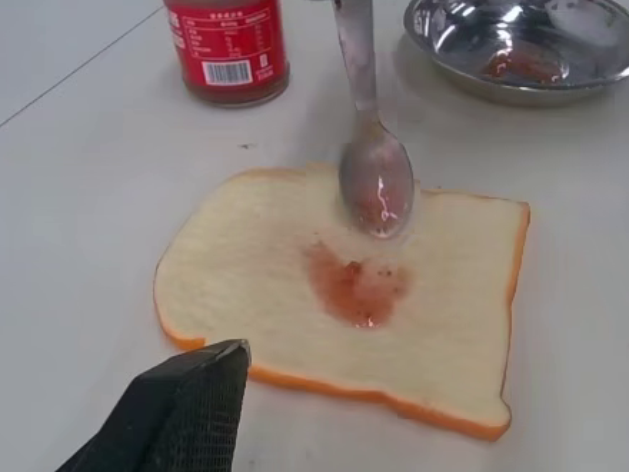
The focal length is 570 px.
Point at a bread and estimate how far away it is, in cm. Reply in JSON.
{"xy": [399, 323], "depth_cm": 21.1}
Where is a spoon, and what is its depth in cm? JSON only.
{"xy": [376, 173], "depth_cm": 22.8}
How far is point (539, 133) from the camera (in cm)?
30.8
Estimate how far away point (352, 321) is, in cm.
21.2
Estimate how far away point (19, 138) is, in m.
0.29
